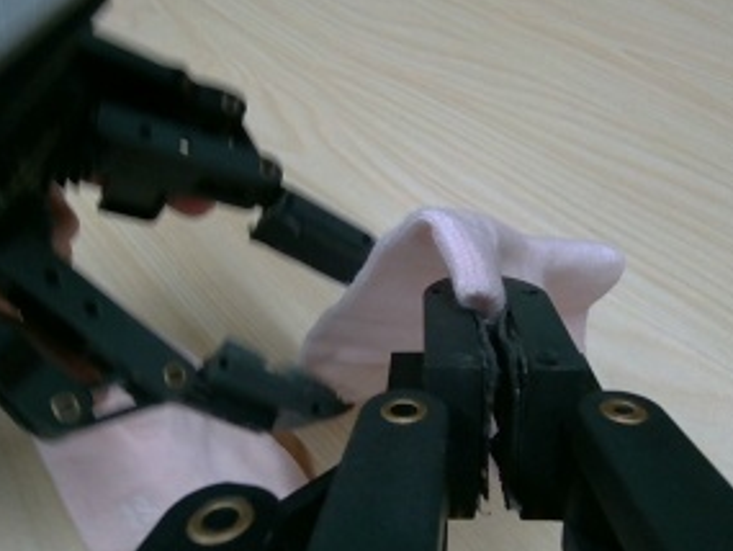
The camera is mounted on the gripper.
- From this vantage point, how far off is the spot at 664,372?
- Approx. 21.0 cm.
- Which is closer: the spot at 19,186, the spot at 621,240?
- The spot at 19,186.
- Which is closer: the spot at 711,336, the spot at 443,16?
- The spot at 711,336.
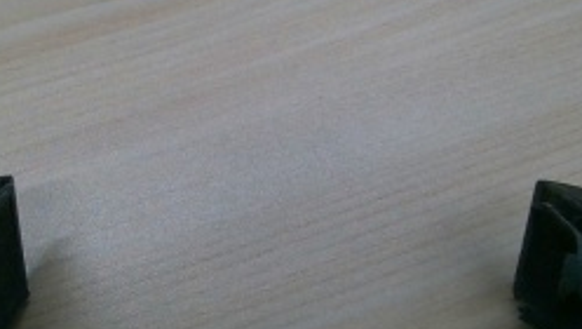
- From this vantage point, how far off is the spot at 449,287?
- Approx. 10.1 cm.
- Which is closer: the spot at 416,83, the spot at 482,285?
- The spot at 482,285.
